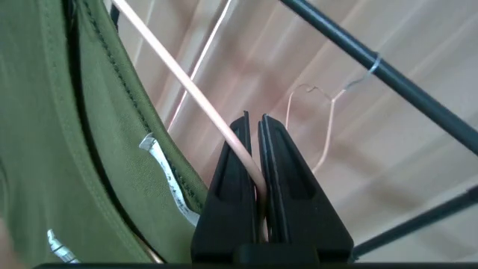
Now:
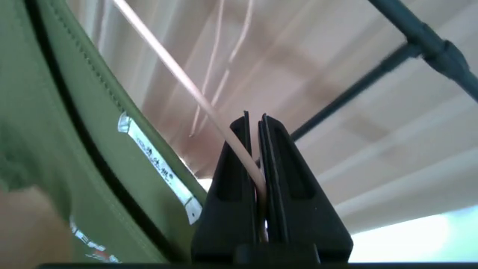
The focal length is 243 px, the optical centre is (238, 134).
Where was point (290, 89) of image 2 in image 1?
[349, 185]
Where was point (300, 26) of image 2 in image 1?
[363, 129]
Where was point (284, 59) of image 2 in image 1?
[345, 156]
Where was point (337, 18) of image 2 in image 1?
[403, 126]
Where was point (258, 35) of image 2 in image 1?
[320, 133]
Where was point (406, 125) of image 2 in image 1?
out of view
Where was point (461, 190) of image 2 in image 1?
out of view
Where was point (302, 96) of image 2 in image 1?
[362, 194]
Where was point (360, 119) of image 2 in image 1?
[430, 227]
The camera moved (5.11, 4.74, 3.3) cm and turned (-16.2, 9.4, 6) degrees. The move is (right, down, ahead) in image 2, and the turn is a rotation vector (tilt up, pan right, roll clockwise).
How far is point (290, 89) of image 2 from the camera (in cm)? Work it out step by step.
Match in image 1: (349, 185)
Lens distortion: small
With the camera's turn undone = (349, 185) rotated by (16.2, -9.4, -6) degrees = (303, 106)
Disparity in y = 106 - 89 = 17 px
Pixels from centre = 106 - 134 = -28 px
Depth = (focal length · move down - pixels from centre · move ahead) / disparity = (243 · 4.74 - (-28) · 3.3) / 17 = (1151.82 - (-92.4)) / 17 = 1244.22 / 17 = 73.2 cm
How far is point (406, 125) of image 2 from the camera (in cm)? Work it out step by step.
Match in image 1: out of view, so can't triangulate
Depth by eye ≈ 72.1 cm
